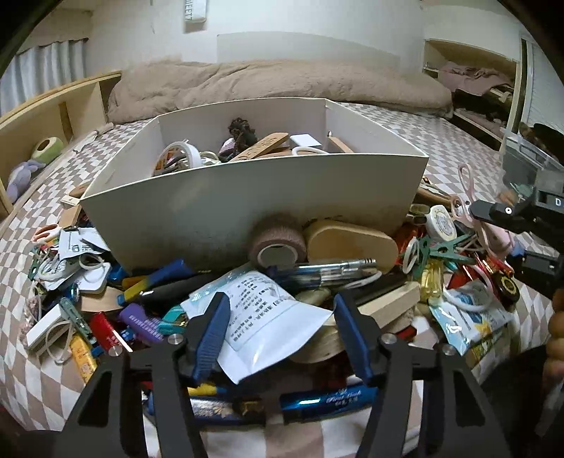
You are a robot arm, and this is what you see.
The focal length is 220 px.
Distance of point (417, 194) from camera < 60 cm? Yes
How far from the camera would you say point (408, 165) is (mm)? 157 mm or so.
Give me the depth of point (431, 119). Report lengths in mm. I'd say 841 mm.
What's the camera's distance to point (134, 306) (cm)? The depth is 13.7 cm.
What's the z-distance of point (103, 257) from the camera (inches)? Around 7.0 in.
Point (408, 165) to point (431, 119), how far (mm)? Around 1176 mm.
